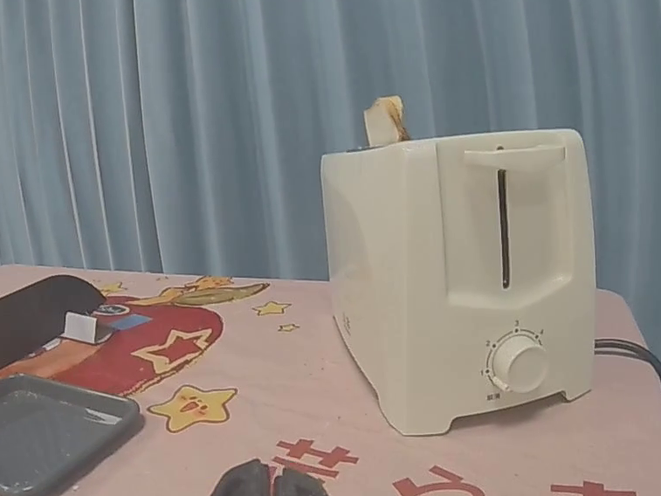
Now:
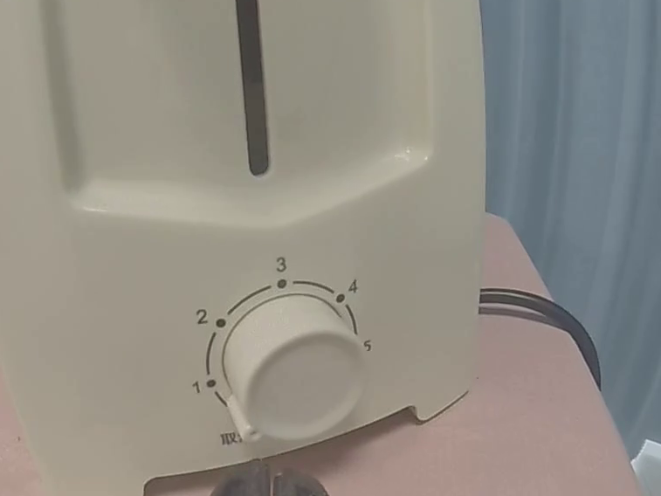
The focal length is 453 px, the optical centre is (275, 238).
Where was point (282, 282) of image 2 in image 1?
[516, 330]
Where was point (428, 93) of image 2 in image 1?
[570, 253]
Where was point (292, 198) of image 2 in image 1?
[519, 297]
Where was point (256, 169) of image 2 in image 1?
[505, 286]
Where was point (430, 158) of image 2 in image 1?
[572, 279]
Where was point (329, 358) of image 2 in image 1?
[537, 357]
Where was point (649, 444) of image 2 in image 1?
out of view
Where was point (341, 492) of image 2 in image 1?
[534, 426]
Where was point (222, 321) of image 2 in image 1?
[494, 345]
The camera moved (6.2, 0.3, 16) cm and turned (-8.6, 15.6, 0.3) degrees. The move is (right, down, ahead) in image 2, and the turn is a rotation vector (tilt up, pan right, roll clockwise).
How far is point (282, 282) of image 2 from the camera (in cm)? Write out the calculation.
In image 1: (516, 330)
Lens distortion: too large to triangulate
Depth ≈ 9.1 cm
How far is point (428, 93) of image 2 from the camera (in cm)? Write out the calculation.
In image 1: (570, 253)
Lens distortion: too large to triangulate
Depth ≈ 9.4 cm
